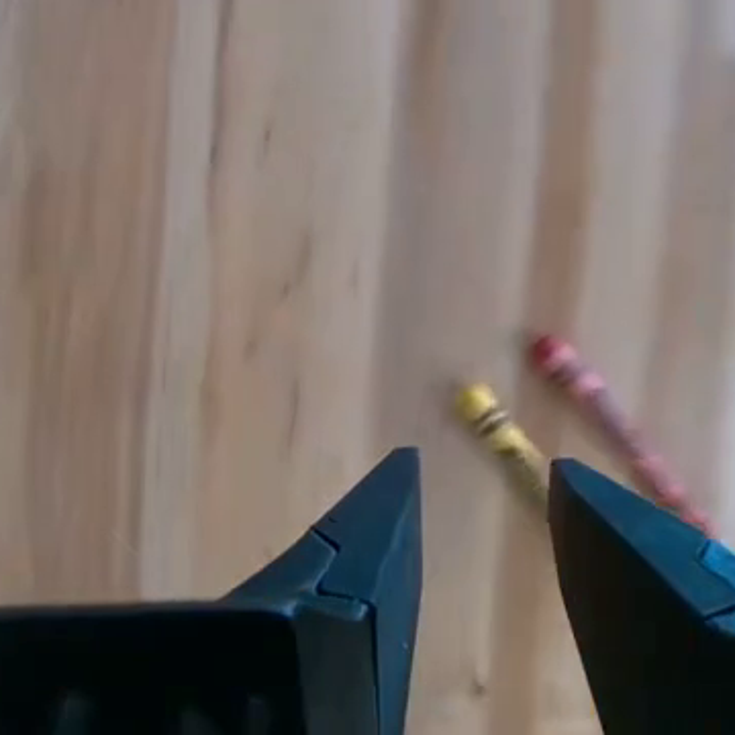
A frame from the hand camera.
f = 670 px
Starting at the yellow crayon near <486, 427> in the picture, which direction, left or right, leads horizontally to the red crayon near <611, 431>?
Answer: Right.
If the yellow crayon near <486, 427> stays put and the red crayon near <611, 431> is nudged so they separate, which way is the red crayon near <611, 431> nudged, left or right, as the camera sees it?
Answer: Right.
